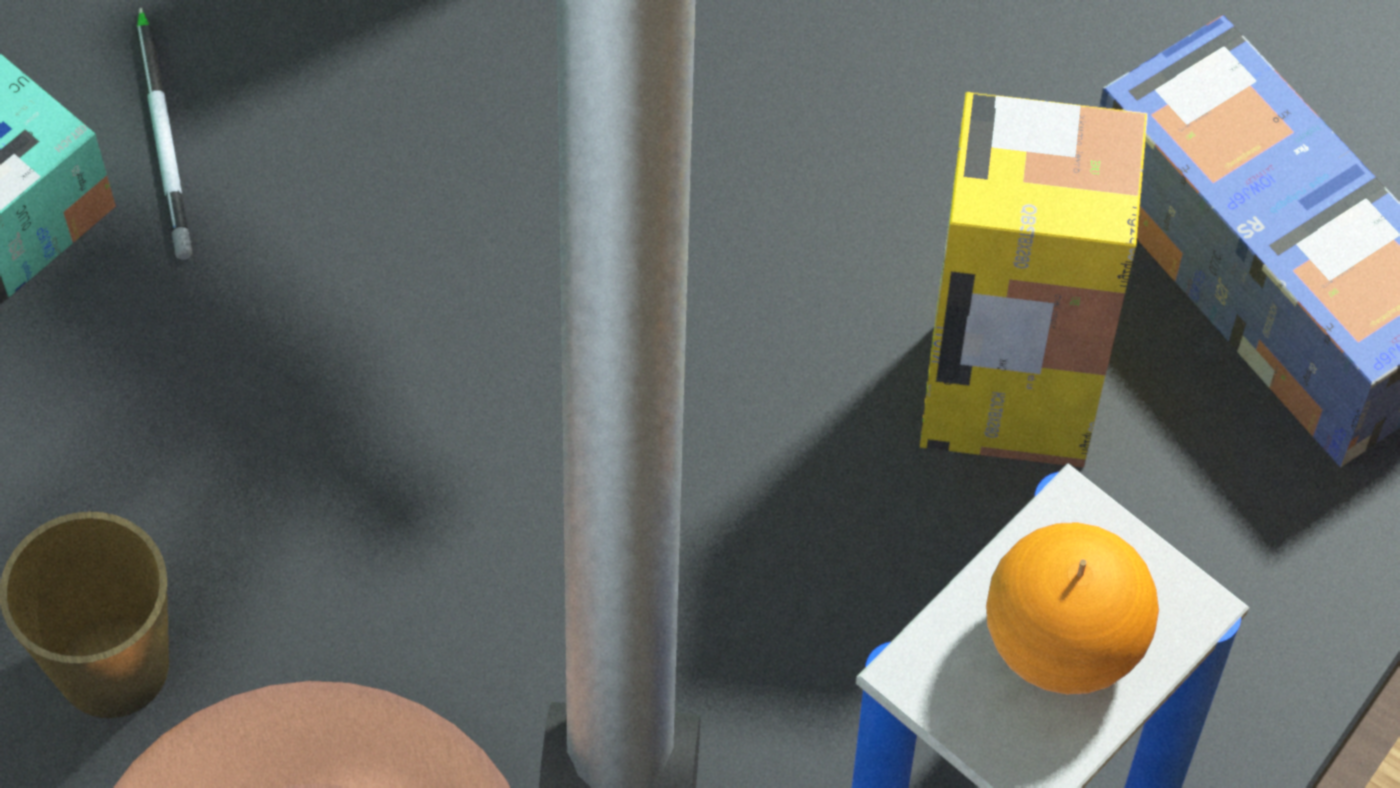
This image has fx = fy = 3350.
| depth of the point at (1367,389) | 4.8 feet. |
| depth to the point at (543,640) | 4.9 feet. |
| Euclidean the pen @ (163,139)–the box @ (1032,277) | 1.5 feet. |
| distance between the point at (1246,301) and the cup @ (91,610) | 1.8 feet. |
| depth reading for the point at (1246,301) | 5.0 feet. |
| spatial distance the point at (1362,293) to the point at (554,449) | 1.2 feet. |
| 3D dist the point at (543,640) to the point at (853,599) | 0.5 feet. |
